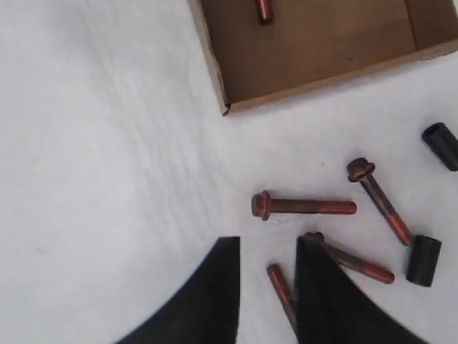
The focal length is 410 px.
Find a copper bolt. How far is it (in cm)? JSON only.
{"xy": [344, 259], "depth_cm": 27.7}
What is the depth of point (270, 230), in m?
0.279
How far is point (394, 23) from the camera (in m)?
0.288
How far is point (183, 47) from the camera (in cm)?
26.2
